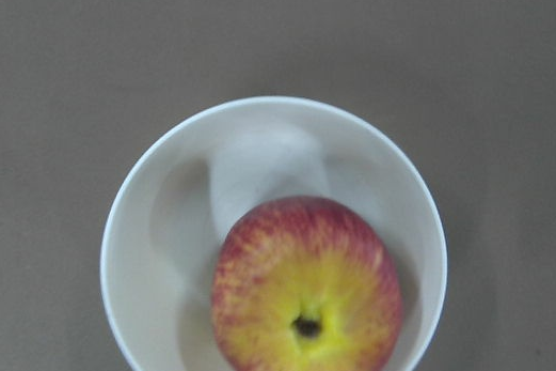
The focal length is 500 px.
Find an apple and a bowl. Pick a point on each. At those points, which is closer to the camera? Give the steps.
Apple: at (307, 297), depth ~ 15.8 cm
Bowl: at (243, 153), depth ~ 21.6 cm
Depths: 15.8 < 21.6
Closer to the camera: apple
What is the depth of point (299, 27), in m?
0.220
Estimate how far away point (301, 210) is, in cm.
17.0
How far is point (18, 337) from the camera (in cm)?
22.2
